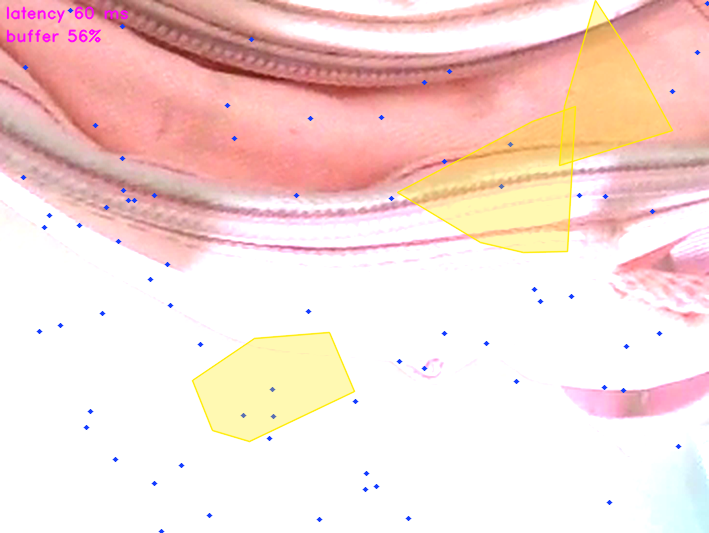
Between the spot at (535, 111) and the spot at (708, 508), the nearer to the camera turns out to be the spot at (535, 111).
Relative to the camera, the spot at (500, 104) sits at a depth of 13.0 centimeters.
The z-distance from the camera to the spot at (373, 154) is 11.9 centimeters.
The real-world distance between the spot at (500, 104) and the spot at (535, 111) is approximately 0.7 centimeters.
